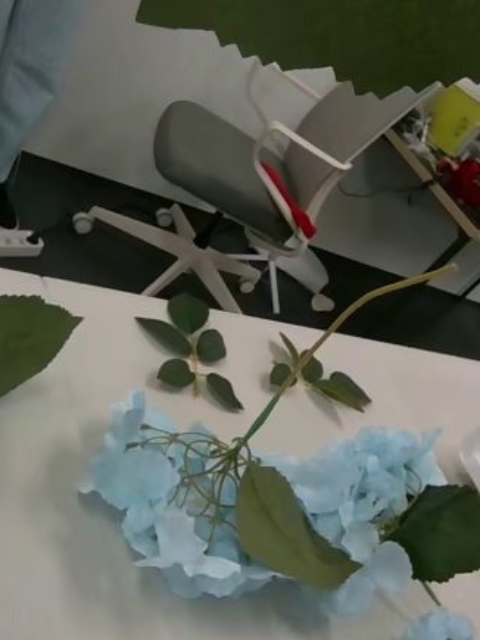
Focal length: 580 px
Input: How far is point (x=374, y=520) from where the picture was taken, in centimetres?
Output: 42.2 centimetres
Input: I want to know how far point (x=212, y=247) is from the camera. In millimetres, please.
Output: 2281 millimetres
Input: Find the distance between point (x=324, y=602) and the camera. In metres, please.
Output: 0.410 metres
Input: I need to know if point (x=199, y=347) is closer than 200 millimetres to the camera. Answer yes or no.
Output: no
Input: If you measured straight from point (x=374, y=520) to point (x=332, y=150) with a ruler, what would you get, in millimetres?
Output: 1392 millimetres
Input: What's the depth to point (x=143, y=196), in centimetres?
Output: 232.0 centimetres
